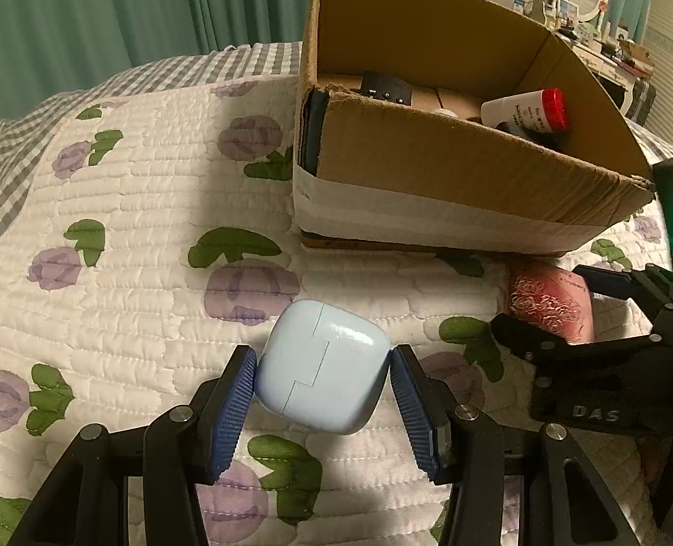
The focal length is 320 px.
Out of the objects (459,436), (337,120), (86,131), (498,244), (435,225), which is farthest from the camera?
(86,131)

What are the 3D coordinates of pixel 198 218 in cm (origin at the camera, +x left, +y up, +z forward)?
(8.4, 3.4, 18.1)

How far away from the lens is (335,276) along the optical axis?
0.175 metres

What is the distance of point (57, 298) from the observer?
137 millimetres

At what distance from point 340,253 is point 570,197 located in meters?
0.130

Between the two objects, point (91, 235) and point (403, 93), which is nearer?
point (91, 235)

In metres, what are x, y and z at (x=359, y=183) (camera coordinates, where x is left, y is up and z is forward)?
(-0.009, 0.035, 0.121)

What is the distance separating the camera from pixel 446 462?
65 mm

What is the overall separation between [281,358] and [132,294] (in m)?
0.107

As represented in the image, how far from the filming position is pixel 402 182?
11.9cm

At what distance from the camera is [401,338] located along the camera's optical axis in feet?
0.528

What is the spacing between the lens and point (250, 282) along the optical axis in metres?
0.166

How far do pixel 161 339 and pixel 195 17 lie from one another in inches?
82.27

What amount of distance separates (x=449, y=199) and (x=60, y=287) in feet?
0.729

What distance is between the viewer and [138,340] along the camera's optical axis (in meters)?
0.141

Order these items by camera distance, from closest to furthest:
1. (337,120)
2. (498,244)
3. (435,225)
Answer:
(337,120), (435,225), (498,244)

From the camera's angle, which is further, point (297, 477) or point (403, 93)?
point (403, 93)

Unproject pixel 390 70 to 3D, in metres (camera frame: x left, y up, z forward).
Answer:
(-0.051, 0.182, 0.243)

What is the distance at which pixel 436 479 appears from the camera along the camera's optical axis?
0.210ft

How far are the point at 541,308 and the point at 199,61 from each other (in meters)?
0.440

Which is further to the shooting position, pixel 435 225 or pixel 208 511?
pixel 435 225

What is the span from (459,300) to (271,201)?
5.12 inches

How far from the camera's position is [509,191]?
119mm
